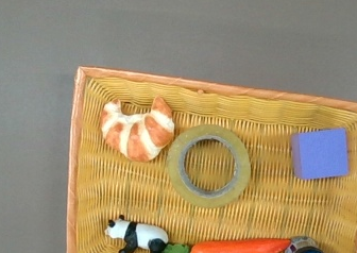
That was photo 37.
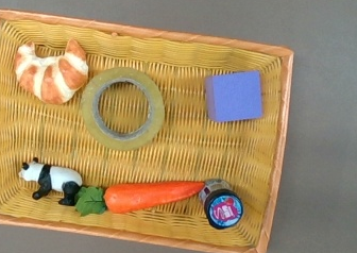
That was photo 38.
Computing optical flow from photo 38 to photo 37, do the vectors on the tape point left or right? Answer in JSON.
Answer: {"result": "right"}
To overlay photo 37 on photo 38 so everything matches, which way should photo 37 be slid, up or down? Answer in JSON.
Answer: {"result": "up"}
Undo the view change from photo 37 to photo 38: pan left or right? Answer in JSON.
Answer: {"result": "left"}
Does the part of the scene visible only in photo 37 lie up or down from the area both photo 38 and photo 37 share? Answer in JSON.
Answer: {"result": "up"}
